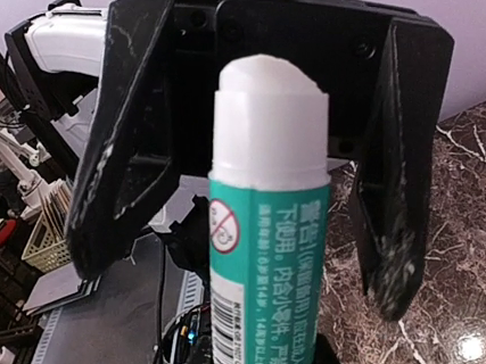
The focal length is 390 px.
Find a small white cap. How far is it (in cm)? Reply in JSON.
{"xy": [272, 112], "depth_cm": 6.0}
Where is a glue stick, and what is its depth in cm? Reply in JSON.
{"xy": [269, 178], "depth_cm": 6.0}
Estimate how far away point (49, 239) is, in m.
0.907
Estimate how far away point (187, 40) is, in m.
0.120
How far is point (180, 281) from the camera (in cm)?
61.8
